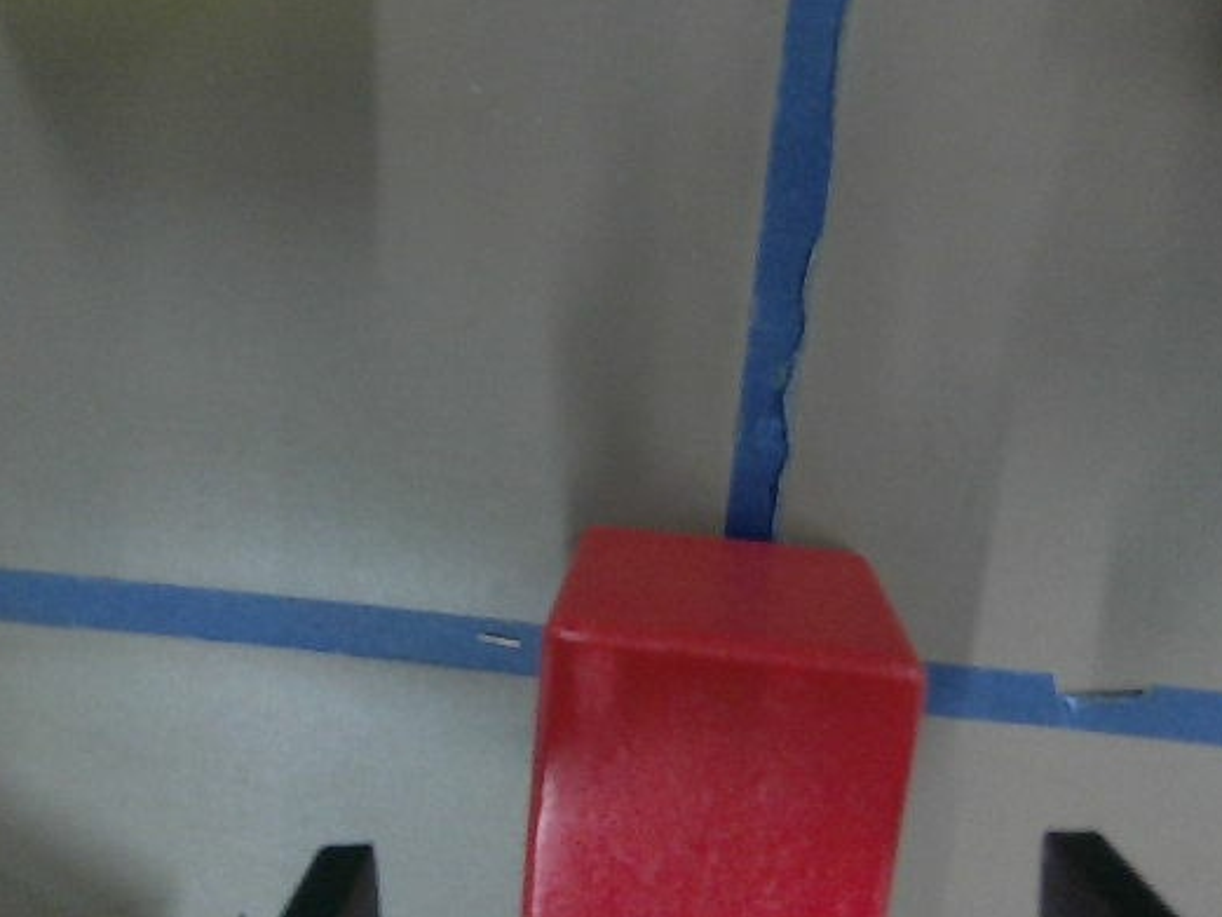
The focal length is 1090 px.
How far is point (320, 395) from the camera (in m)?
0.185
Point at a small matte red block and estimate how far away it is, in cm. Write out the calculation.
Location: (735, 685)
Edge pixels: (538, 742), (905, 779)
Apparent size = √((905 - 538)² + (779 - 742)²) = 369 px
Actual size ≈ 4.8 cm
Depth = focal length · actual size / apparent size = 1090 · 4.8 / 369 = 14.2 cm
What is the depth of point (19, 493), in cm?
19.2
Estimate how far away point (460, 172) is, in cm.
17.5
